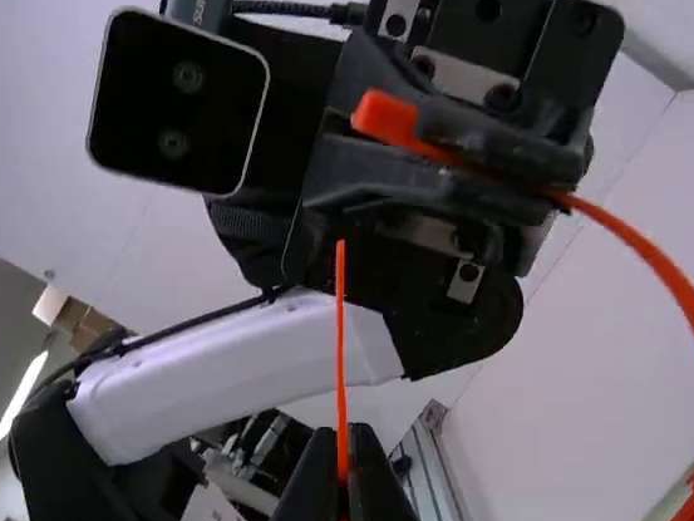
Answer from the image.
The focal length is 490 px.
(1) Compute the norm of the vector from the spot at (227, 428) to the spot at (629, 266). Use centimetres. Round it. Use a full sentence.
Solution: The vector from the spot at (227, 428) to the spot at (629, 266) has a length of 150 centimeters.
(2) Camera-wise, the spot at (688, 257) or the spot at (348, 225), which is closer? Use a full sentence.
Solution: In the comparison between the spot at (688, 257) and the spot at (348, 225), the closer to the camera is the spot at (348, 225).
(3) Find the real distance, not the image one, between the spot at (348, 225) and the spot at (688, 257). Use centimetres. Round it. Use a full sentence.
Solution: The spot at (348, 225) and the spot at (688, 257) are 56 centimeters apart.
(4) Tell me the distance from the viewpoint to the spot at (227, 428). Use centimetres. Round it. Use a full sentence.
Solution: In this image, the depth of the spot at (227, 428) is roughly 175 centimeters.
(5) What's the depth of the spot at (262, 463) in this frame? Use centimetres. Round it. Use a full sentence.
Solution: In camera coordinates, the spot at (262, 463) has a depth of 181 centimeters.
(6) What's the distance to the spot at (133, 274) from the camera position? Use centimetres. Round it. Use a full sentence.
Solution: Seen from the camera, the spot at (133, 274) lies at a depth of 79 centimeters.
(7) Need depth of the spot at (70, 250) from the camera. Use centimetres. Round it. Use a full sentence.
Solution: The distance from the camera to the spot at (70, 250) is 78 centimeters.
